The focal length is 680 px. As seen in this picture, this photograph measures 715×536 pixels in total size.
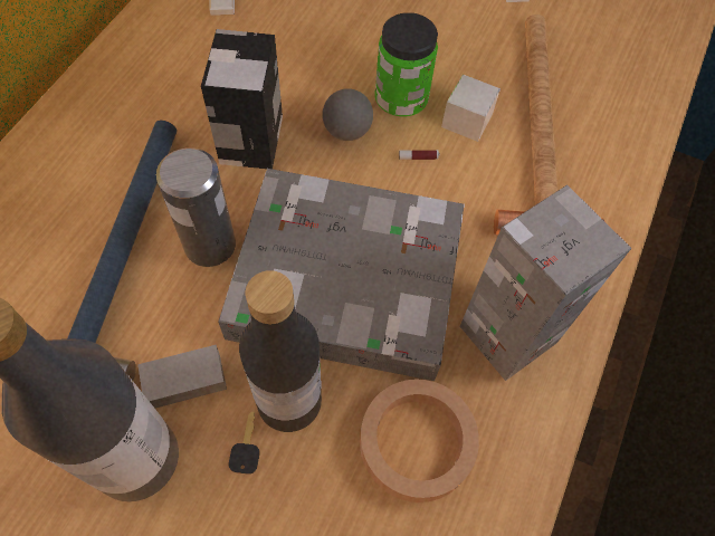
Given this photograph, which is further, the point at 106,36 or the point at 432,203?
the point at 106,36

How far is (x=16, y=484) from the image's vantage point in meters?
0.593

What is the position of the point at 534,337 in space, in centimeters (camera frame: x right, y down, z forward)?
(14.4, 5.7, 55.6)

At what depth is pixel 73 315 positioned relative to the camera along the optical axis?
2.193 feet

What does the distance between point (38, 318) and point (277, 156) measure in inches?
11.74

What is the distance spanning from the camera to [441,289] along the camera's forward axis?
64.5 centimetres

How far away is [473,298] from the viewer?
61.6 cm

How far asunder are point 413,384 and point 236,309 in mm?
176

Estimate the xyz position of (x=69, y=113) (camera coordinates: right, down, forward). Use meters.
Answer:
(-0.330, -0.177, 0.785)

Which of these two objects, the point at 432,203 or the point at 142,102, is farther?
the point at 142,102

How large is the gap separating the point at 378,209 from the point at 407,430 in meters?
0.217

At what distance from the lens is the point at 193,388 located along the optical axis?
0.616m

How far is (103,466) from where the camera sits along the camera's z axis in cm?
47.7

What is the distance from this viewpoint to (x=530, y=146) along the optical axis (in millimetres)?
784

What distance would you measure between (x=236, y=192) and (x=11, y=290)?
24.4cm

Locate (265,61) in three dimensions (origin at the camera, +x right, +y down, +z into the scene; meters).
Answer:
(-0.089, -0.200, 0.664)

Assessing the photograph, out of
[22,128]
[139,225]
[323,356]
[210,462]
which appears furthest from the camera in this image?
[22,128]

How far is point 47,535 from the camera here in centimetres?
57.5

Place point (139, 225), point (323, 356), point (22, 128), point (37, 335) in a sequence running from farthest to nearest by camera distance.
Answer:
point (22, 128) > point (139, 225) > point (323, 356) > point (37, 335)

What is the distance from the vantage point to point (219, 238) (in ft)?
2.156

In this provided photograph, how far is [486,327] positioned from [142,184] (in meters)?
0.380

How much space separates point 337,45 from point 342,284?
35.6 centimetres

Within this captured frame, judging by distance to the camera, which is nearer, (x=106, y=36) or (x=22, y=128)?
(x=22, y=128)
